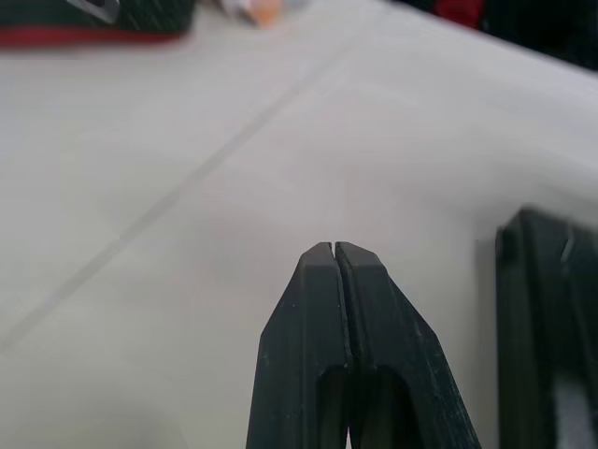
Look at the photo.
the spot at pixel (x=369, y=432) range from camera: 6.1 cm
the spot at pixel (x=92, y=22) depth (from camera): 29.5 cm
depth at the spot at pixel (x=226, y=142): 27.3 cm
